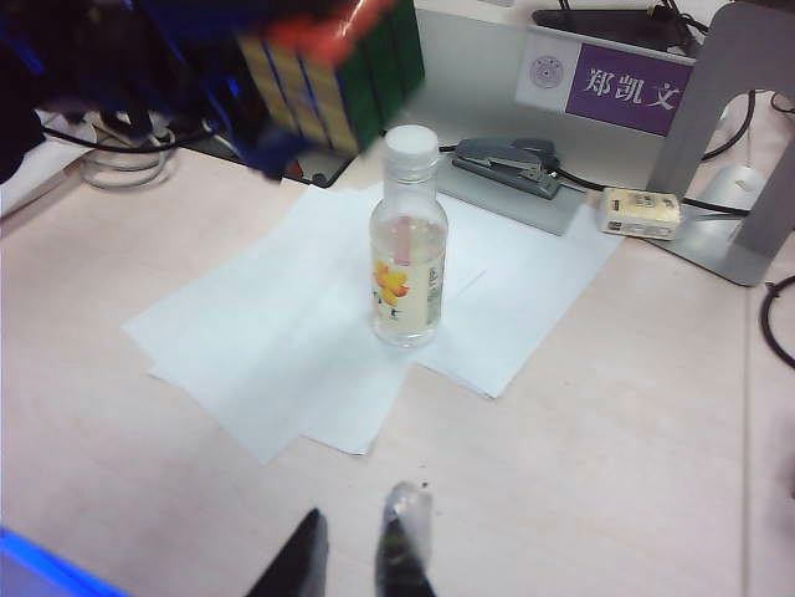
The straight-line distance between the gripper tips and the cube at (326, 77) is 7.4 inches.
